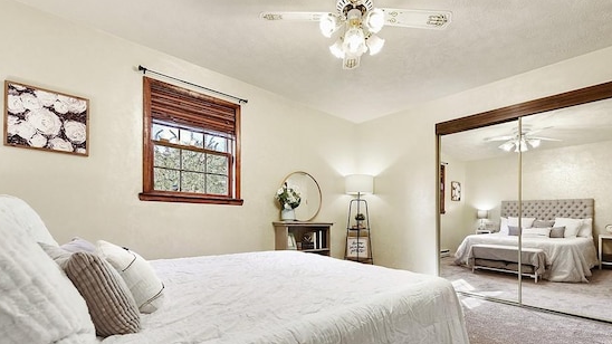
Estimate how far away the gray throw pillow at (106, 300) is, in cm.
89.5
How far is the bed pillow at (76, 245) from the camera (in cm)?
130.3
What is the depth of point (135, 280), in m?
1.112
